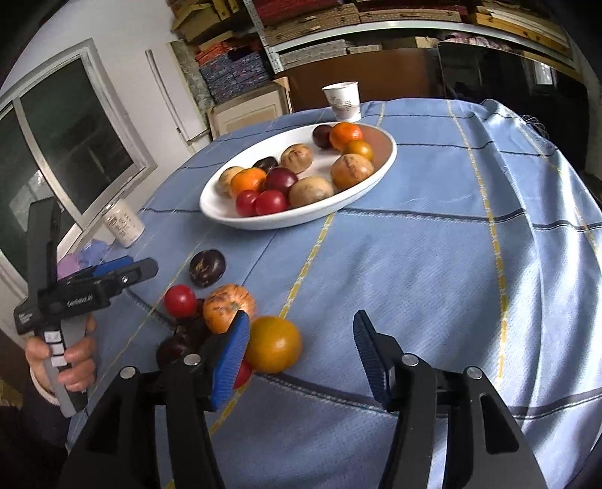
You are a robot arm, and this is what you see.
1. Please tell me the depth of point (151, 104) as seen from the camera. Measure in millimeters. Leave out the unit.
1011
2. Along the viewing direction, how far away is the yellow-orange fruit seen at (274, 345) (millimeters)? Leave out the unit.
124
3. Who is nearer to the camera, point (215, 414) or point (131, 116)?
point (215, 414)
4. how far is point (242, 90) from the yellow-orange fruit seen at (274, 345) in real life
Measure in millimeters. Leave out the unit.
1707
5. Guess how far point (247, 65) is from the lens. Measure in millimeters. Leave out the unit.
1109
6. Say the depth of point (388, 152). Measure in millimeters. Leave out the unit.
230
7. distance camera point (242, 90)
Measure in millimeters. Leave out the unit.
1266
8. Check: point (281, 392) nearer than 60 millimetres to camera? (yes/no)
no
